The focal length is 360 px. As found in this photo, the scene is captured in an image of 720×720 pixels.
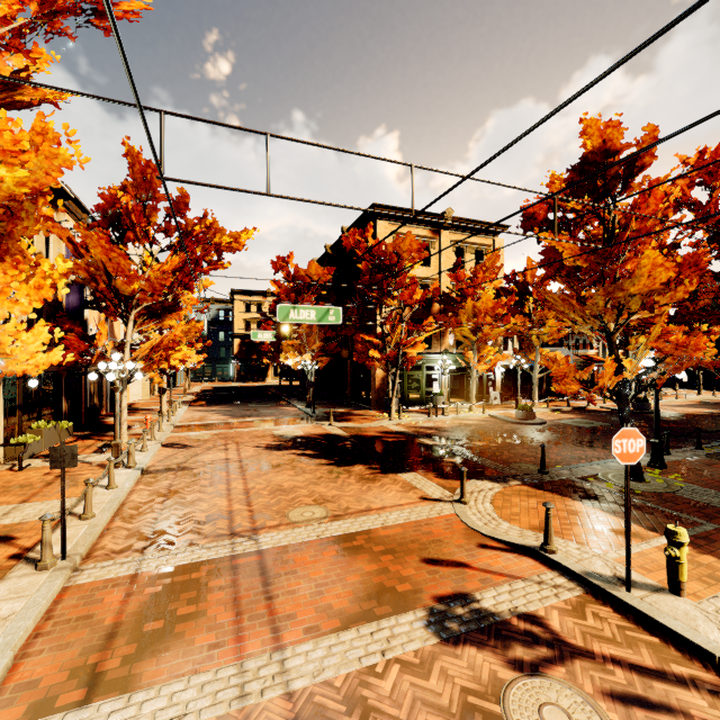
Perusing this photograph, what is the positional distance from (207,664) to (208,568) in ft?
6.93

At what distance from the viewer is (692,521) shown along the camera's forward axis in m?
7.64

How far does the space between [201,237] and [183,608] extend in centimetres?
1439

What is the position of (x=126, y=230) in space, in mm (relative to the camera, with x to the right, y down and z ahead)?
(-9488, -5282, 14633)

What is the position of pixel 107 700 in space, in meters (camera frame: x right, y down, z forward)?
(-2.66, 3.59, 3.80)

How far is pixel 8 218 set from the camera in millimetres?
3838

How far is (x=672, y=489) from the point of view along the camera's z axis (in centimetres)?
938

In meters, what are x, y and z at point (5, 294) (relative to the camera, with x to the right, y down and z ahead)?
(-4.01, -0.74, 4.06)

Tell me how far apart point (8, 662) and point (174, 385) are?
156 feet

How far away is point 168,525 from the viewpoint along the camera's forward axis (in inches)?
308

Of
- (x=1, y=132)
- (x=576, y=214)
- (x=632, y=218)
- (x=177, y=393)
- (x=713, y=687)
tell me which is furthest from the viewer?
(x=177, y=393)

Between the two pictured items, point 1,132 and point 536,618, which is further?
point 536,618

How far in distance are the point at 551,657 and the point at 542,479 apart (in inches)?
262

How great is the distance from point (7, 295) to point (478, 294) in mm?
23500

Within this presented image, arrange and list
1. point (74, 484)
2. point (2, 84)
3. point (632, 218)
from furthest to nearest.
point (74, 484), point (632, 218), point (2, 84)

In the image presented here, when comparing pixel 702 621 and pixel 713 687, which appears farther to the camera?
pixel 702 621

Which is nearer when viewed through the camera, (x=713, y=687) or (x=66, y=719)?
(x=66, y=719)

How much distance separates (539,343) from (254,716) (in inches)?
1026

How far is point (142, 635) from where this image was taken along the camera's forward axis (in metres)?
4.70

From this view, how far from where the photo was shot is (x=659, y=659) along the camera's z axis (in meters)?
4.28

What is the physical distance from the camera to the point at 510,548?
680 centimetres

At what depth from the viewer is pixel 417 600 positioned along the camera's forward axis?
5.35m

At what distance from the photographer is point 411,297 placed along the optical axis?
64.8 feet
